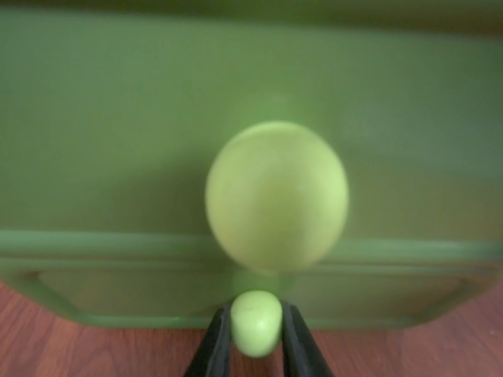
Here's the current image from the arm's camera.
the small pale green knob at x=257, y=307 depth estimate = 8.1 cm
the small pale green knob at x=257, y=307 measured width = 2.0 cm
